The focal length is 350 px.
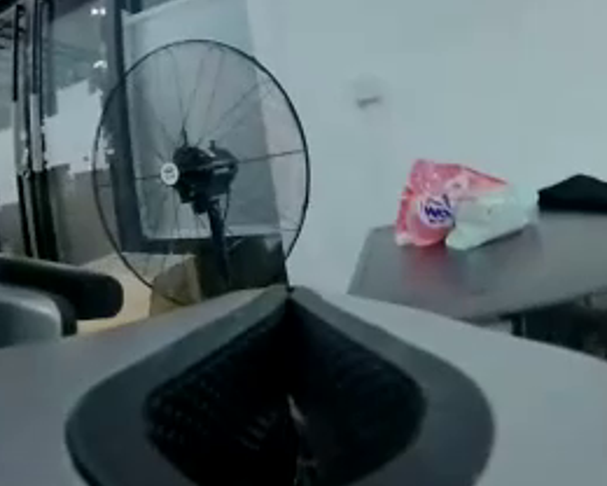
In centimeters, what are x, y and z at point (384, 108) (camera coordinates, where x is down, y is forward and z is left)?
(-42.7, 108.1, -27.2)

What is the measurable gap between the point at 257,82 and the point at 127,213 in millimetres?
1063

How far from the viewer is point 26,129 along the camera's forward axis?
186.4cm

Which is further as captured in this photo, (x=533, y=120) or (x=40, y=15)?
(x=40, y=15)

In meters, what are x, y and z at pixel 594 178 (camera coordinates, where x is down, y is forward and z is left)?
(-0.098, 0.685, -0.669)

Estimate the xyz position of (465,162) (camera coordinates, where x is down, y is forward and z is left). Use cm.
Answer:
(-23.4, 106.5, -52.5)

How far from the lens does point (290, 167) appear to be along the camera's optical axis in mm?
1184

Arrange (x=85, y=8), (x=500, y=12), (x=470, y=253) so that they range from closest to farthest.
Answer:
(x=470, y=253), (x=500, y=12), (x=85, y=8)

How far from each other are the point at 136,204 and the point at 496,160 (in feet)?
5.307

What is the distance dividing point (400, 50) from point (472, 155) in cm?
42.1

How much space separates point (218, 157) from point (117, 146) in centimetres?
94.8

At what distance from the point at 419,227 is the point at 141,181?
57.20 inches

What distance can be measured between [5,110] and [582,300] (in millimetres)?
3024

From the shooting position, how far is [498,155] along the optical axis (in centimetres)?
103.4

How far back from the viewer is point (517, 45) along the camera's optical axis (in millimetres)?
915

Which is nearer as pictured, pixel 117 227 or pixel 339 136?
pixel 339 136

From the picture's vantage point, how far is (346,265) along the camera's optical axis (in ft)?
4.114

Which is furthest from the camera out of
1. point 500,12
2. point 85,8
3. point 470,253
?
point 85,8

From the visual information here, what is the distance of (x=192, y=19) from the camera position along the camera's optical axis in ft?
4.936

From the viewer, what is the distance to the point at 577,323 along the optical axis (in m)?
0.355

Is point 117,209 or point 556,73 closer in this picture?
point 556,73

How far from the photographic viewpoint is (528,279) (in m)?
0.424

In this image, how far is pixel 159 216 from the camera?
5.501 feet
